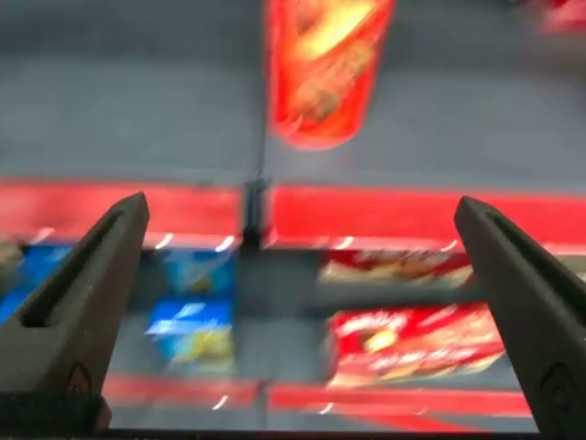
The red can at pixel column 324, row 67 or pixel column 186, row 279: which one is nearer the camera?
red can at pixel column 324, row 67

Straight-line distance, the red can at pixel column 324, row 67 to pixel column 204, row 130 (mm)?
97

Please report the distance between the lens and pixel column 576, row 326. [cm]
7.9

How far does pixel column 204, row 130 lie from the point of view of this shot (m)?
0.277

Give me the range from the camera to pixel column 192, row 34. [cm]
35.3

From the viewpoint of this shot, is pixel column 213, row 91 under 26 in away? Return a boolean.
True

